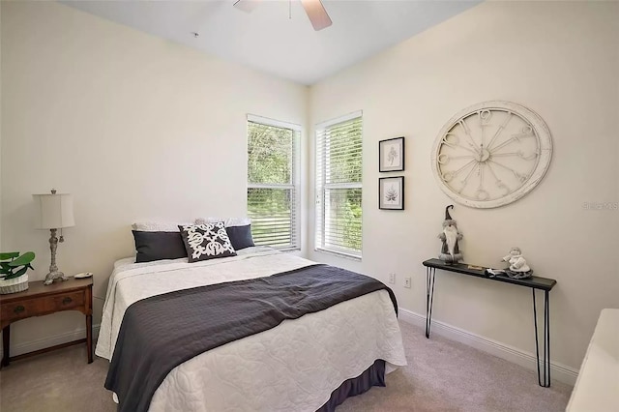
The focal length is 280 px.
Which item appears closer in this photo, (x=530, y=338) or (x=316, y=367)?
(x=316, y=367)

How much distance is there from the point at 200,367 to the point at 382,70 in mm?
3134

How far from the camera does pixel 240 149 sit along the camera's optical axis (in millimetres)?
3439

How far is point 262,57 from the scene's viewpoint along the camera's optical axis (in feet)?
10.5

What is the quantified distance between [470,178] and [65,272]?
3.54 metres

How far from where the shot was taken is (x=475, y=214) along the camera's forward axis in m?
2.39

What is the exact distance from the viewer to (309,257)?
4.11 m

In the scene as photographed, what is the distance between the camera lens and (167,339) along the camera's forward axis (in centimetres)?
120

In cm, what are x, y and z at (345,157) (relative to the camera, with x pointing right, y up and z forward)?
(46, 62, 360)

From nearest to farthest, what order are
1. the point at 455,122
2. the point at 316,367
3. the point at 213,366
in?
1. the point at 213,366
2. the point at 316,367
3. the point at 455,122

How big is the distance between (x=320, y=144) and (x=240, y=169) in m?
1.18

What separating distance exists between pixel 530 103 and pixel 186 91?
10.3 feet

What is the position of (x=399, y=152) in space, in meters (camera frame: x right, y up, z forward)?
(0.93, 0.55, 2.91)

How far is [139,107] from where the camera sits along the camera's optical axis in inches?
108

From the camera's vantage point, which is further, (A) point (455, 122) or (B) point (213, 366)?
(A) point (455, 122)

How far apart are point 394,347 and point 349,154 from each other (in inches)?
91.3

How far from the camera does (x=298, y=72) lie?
3570 millimetres

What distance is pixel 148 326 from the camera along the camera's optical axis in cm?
133

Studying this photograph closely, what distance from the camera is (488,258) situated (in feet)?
7.61

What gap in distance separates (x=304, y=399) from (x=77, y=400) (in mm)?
1443

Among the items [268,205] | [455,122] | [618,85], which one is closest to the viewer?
[618,85]

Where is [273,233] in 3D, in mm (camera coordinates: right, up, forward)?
(-491, -373, 3822)

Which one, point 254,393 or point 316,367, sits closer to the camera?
point 254,393
